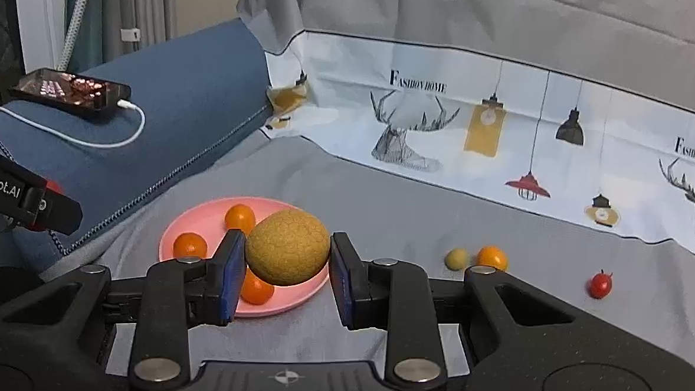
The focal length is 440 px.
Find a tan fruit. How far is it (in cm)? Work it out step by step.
Location: (287, 247)
Edges: (288, 209), (288, 285)
Size in the image = 285 - 209 = 76 px
True size ≈ 2.5 cm
Depth = focal length × true size / size in the image = 440 × 2.5 / 76 = 14.5 cm
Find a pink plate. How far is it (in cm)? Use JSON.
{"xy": [205, 221], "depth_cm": 55.3}
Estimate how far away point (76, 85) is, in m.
0.518
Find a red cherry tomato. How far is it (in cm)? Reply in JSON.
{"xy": [599, 287], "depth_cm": 43.0}
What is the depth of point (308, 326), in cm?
42.4
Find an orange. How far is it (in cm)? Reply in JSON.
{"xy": [235, 215], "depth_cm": 54.2}
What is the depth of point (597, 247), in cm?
51.5
